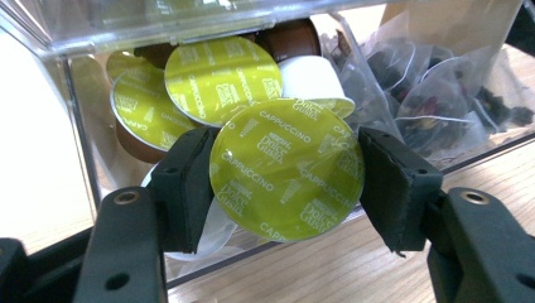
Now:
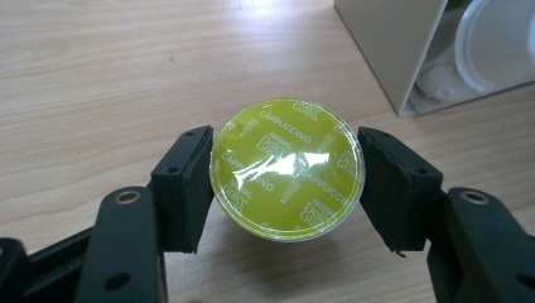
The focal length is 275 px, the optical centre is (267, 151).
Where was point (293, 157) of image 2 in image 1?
moved
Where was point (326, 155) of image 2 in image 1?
moved
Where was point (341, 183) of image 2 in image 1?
moved
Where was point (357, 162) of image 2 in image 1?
moved
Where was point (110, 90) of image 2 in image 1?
out of view
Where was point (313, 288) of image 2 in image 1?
out of view
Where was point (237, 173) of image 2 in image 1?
moved
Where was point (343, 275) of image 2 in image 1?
out of view
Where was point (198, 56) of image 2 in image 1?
out of view
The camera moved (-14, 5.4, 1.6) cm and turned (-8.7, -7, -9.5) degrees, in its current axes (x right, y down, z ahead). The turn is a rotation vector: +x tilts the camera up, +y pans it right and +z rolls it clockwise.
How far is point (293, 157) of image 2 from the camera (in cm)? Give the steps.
In image 1: it moved, so can't triangulate
Depth by eye ≈ 8.8 cm
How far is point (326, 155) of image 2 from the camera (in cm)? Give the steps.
In image 1: it moved, so can't triangulate
Depth by eye ≈ 8.8 cm
